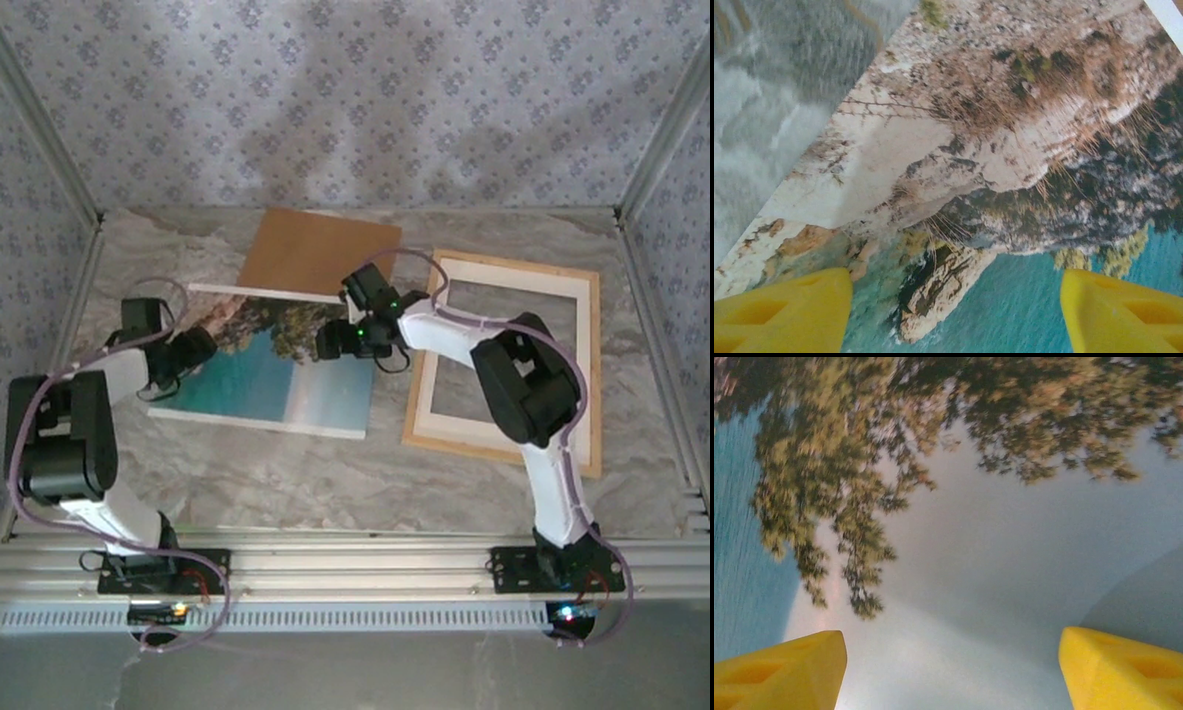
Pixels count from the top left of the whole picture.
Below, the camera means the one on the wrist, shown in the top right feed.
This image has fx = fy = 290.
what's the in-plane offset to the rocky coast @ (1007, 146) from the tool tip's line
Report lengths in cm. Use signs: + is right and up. (2.0, 3.3)
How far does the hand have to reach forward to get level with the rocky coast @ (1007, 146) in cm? 4.1
